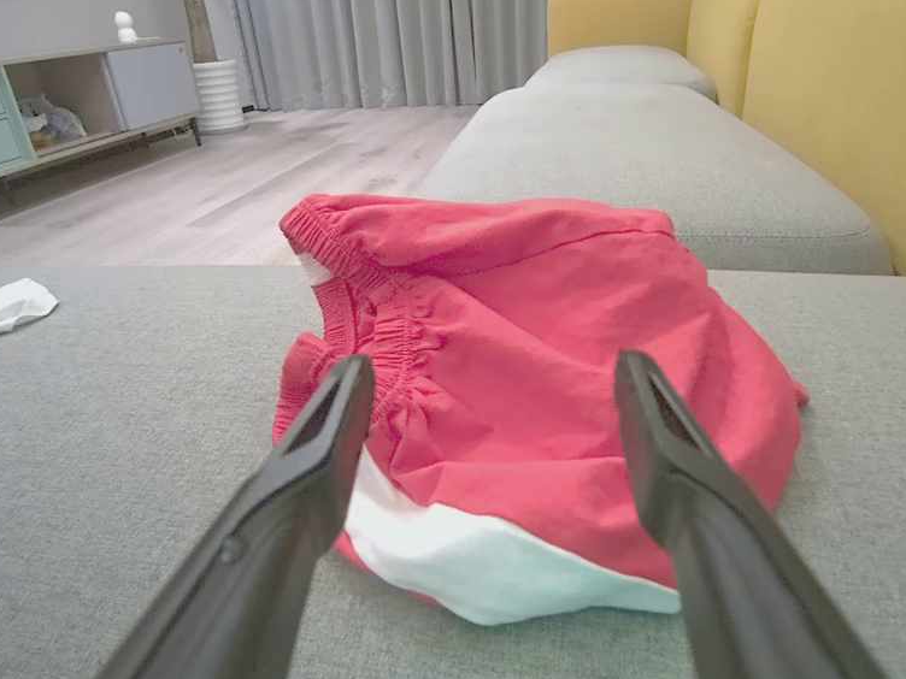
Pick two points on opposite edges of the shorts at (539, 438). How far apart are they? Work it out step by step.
Physical span ≈ 16.6 cm
Endpoints: (535, 618), (546, 200)
Apparent span = sqrt((546 - 535)^2 + (618 - 200)^2) = 418 px
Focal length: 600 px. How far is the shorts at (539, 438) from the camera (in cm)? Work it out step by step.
Distance from the camera = focal length * physical span / apparent span = 600 * 16.6 / 418 = 23.8 cm
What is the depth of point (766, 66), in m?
1.266
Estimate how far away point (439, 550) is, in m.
0.186
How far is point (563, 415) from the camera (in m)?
0.227
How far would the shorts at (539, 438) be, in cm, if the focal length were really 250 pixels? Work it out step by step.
Distance from the camera = focal length * physical span / apparent span = 250 * 16.6 / 418 = 9.9 cm
